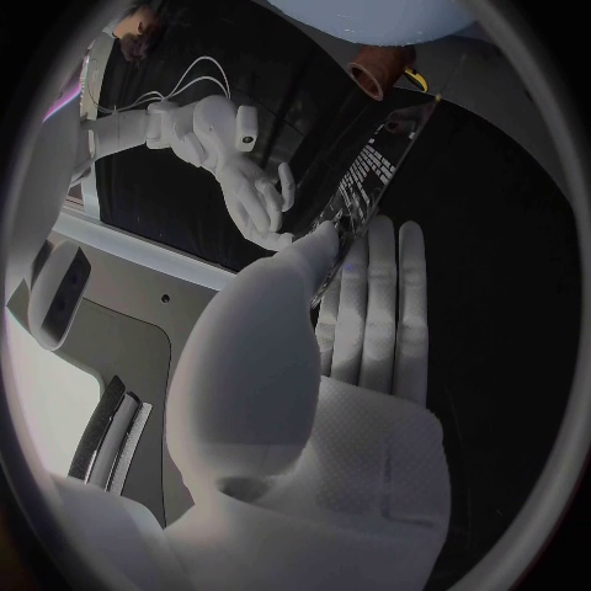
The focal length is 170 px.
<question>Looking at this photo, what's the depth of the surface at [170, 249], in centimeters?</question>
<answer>134.4 cm</answer>
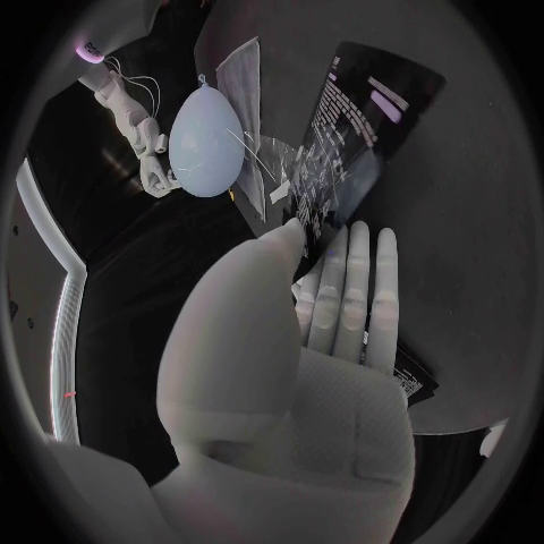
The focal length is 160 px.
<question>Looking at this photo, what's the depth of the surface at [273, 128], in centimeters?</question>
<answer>22.1 cm</answer>
